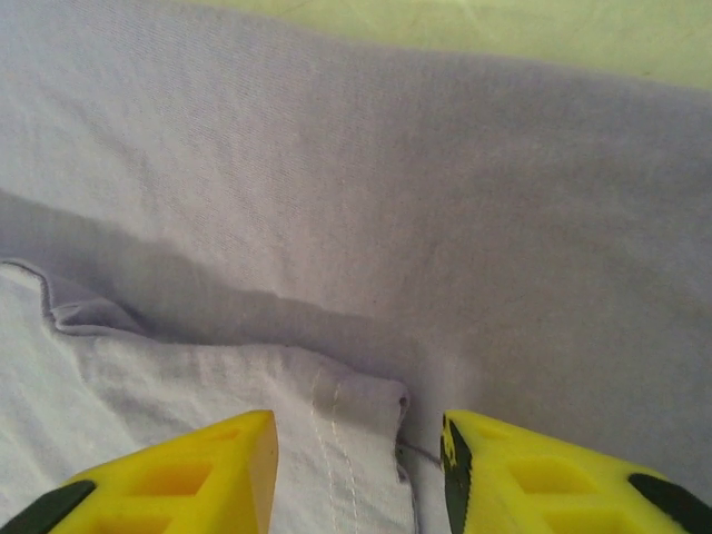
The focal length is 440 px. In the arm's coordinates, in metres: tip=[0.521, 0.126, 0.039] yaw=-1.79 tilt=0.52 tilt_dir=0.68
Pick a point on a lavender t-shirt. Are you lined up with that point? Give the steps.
Lavender t-shirt: pixel (444, 223)
Where the gripper would land: (376, 412)
Error right in the picture ≈ 0.014 m
Error up in the picture ≈ 0.044 m
Picture right, in the arm's axes = (cos(yaw), sin(yaw)) = (cos(-1.79), sin(-1.79)) = (-0.217, -0.976)
Picture up, in the arm's axes = (-sin(yaw), cos(yaw)) = (0.976, -0.217)
Move = error right * picture right + error up * picture up = 0.014 * (-0.217, -0.976) + 0.044 * (0.976, -0.217) = (0.040, -0.023) m
Goal = tip + move = (0.521, 0.126) + (0.040, -0.023) = (0.561, 0.103) m
Distance to move = sqrt(0.040^2 + (-0.023)^2) = 0.046 m
Lined up (within 0.02 m)? 0.046 >= 0.02, so no
